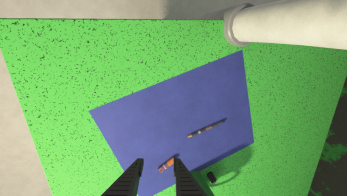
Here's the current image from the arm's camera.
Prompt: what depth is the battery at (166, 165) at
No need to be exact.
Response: 44 cm

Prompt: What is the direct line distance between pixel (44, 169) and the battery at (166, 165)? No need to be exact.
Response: 27 cm

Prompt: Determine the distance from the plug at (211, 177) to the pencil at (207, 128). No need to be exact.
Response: 18 cm

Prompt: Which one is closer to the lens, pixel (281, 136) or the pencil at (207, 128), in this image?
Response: The pencil at (207, 128)

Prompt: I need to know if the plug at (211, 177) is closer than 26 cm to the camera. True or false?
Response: False

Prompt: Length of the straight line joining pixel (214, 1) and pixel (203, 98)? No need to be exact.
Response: 113 cm

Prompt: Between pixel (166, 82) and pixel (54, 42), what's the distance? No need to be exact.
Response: 22 cm

